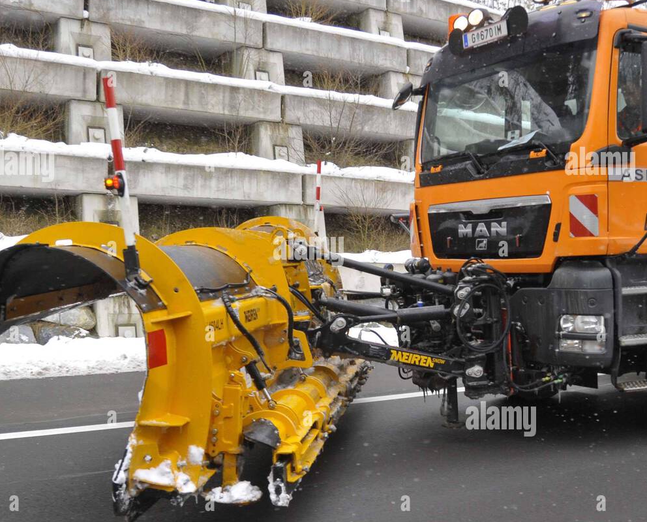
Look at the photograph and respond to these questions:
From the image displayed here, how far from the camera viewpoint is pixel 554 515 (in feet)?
13.6

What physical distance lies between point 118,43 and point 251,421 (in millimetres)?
13678

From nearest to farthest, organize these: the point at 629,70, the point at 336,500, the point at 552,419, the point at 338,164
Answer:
the point at 336,500 → the point at 629,70 → the point at 552,419 → the point at 338,164

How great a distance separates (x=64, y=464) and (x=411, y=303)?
2817 mm

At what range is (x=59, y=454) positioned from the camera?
5364 millimetres

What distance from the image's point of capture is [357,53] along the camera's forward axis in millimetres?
18874

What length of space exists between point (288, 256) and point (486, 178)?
5.12 feet

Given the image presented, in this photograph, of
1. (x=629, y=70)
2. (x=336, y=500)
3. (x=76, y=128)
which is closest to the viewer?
(x=336, y=500)

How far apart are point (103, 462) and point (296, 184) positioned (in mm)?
11684

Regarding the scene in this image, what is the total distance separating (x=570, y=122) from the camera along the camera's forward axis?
5.16 meters

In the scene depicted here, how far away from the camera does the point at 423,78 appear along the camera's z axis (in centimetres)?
650

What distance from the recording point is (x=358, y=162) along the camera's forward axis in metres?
18.8

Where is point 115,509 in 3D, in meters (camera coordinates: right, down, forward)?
(-0.99, 1.19, 3.56)

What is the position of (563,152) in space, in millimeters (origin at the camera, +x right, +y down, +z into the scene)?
(1607, -725, 5111)

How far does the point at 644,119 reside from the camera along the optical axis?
4981 mm

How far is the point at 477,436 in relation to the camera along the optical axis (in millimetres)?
5914

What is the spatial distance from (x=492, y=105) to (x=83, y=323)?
8.78 m

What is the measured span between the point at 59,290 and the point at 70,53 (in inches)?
478

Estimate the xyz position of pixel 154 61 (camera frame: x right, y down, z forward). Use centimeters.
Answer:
(-381, -448, 1708)

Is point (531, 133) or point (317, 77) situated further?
point (317, 77)

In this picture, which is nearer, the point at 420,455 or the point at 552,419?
the point at 420,455

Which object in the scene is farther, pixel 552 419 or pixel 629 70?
pixel 552 419

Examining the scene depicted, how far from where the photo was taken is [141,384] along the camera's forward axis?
26.9 ft
